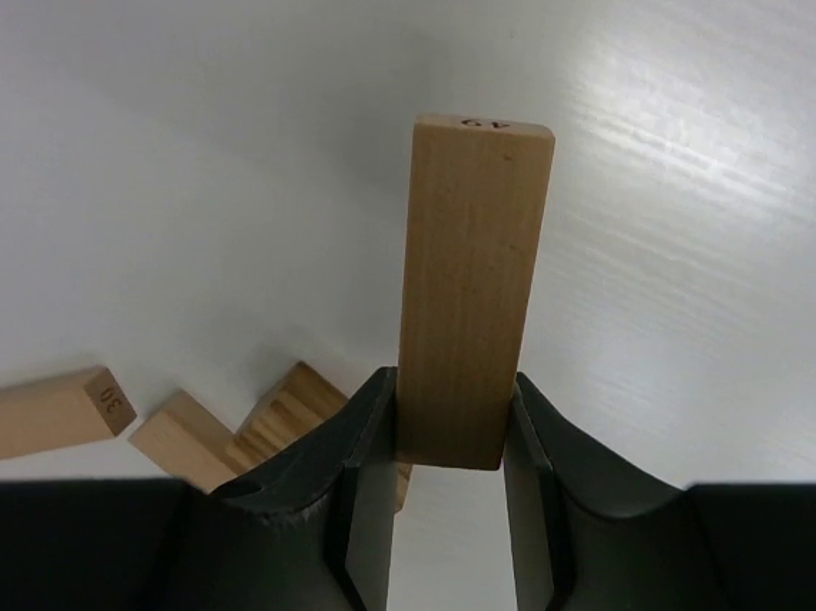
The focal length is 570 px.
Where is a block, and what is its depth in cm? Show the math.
Position in the image: (78, 408)
Opposite edges: (51, 378), (65, 447)
Apparent size = √((65 - 51)² + (447 - 378)²) = 70 px
Physical size ≈ 2.8 cm
Distance from the camera = focal length × physical size / apparent size = 570 × 2.8 / 70 = 22.8 cm
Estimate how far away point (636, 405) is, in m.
0.203
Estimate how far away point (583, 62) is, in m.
0.156
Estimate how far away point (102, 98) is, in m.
0.173
